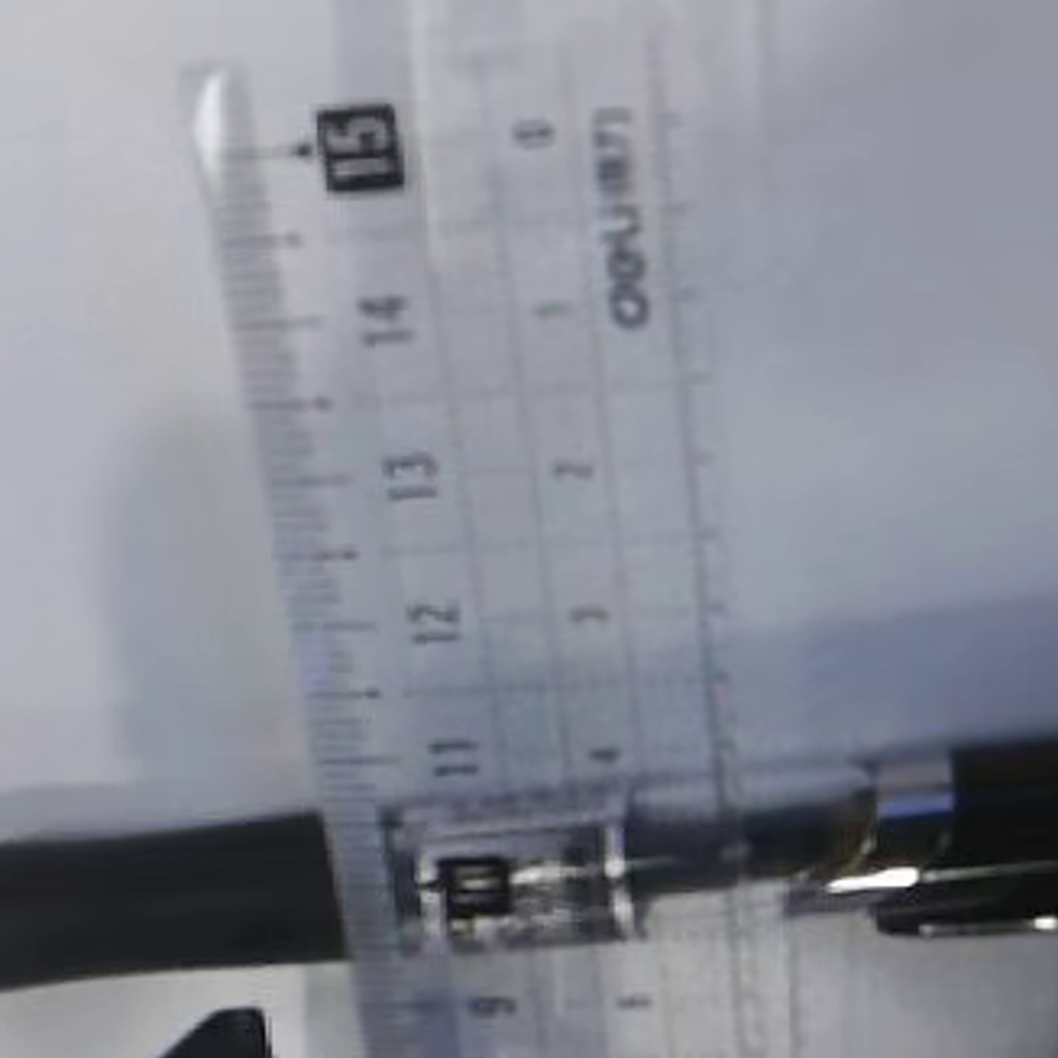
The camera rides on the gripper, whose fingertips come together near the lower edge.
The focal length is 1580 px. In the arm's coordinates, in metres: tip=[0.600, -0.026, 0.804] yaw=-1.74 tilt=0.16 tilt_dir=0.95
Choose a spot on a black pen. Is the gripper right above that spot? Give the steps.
Black pen: at (719, 849)
Where the gripper would land: (677, 1048)
Error right in the picture ~ 0.003 m
Error up in the picture ~ 0.017 m
Picture right, in the arm's axes = (cos(yaw), sin(yaw)) = (cos(-1.74), sin(-1.74)) = (-0.168, -0.986)
Picture up, in the arm's axes = (-sin(yaw), cos(yaw)) = (0.986, -0.168)
Move = error right * picture right + error up * picture up = 0.003 * (-0.168, -0.986) + 0.017 * (0.986, -0.168) = (0.016, -0.006) m
Target = tip + move = (0.600, -0.026) + (0.016, -0.006) = (0.616, -0.032) m
Distance to move = sqrt(0.016**2 + (-0.006)**2) = 0.017 m
Lined up (within 0.02 m)? 0.017 < 0.02, so yes
